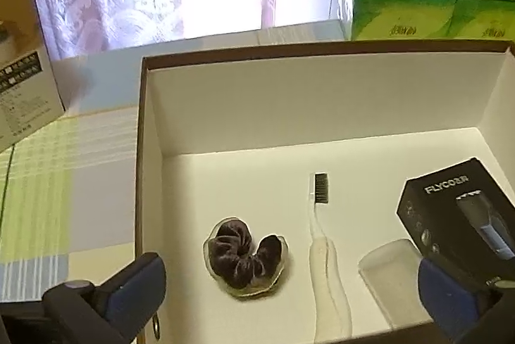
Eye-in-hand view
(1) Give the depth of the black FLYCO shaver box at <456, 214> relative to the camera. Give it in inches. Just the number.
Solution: 14.3
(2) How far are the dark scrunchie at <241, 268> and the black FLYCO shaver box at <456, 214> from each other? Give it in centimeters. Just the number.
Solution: 17.4
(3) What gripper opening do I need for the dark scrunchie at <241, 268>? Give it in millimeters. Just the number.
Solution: 55
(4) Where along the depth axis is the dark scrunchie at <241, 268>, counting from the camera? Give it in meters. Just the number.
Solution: 0.329
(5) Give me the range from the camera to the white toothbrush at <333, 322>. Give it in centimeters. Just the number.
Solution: 33.8
